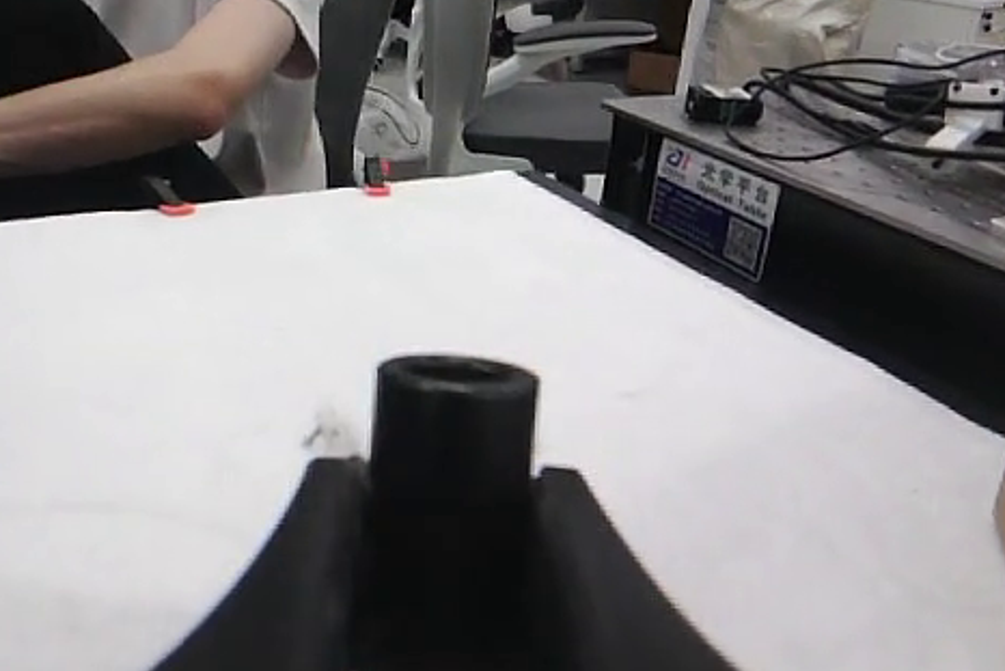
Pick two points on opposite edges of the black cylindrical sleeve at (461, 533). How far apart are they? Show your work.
Real span ≈ 1.6 cm
Opposite edges: (363, 526), (529, 538)
Apparent span = √((529 - 363)² + (538 - 526)²) = 166 px
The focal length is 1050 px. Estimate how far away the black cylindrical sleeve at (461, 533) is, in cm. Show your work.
Depth = focal length · real span / apparent span = 1050 · 1.6 / 166 = 10.1 cm
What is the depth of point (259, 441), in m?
0.444
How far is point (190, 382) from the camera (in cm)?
48.6
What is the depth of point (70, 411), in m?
0.458
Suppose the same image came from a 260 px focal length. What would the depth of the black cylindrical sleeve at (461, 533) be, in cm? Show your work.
Depth = focal length · real span / apparent span = 260 · 1.6 / 166 = 2.5 cm
